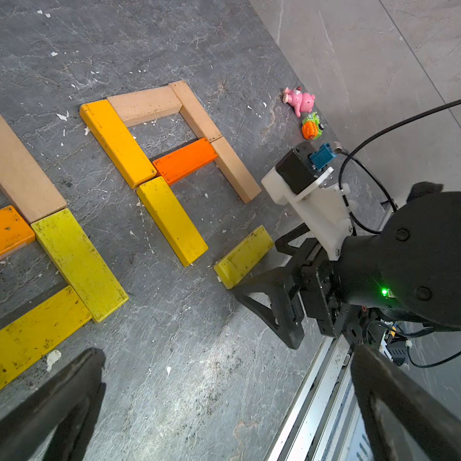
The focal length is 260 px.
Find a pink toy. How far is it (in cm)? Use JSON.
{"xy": [300, 100], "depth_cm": 50.7}
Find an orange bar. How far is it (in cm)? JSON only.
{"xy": [188, 159], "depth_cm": 30.8}
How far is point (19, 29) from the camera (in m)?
0.263
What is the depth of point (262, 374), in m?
0.277
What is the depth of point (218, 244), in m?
0.305
